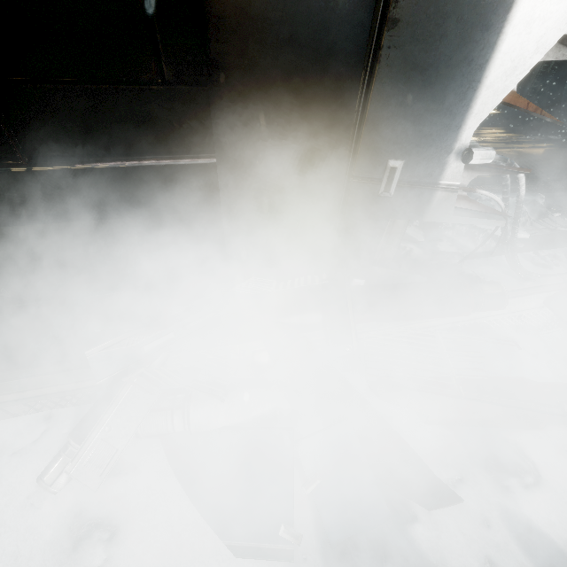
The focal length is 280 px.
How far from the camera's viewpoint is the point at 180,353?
7.19 ft

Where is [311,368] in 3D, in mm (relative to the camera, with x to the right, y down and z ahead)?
(208, 630, 2109)

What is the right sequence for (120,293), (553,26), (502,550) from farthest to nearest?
(120,293), (502,550), (553,26)

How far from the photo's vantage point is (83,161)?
1712 millimetres

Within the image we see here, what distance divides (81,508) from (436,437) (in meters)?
2.31

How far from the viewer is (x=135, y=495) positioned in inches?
67.9

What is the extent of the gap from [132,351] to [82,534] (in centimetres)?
101

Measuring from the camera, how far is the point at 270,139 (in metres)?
2.08

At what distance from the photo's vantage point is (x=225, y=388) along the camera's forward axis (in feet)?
6.47

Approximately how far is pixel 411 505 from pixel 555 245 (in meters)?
3.68

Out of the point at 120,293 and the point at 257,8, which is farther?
the point at 120,293

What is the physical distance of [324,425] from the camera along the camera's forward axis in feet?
6.68

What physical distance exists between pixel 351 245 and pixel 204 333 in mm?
1435

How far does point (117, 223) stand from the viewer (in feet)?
6.61

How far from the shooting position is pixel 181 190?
1.96 meters

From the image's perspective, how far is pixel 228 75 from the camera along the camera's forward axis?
179 centimetres

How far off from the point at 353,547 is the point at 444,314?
1.88 metres

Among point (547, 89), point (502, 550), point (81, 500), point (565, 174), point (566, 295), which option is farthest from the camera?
point (547, 89)

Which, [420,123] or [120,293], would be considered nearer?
[420,123]

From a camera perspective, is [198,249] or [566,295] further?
[566,295]

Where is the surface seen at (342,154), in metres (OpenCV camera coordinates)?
(0.46, -1.01, 2.23)

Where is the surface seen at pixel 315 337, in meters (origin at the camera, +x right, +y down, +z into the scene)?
(0.27, 0.46, 2.41)

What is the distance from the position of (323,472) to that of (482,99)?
7.94 feet
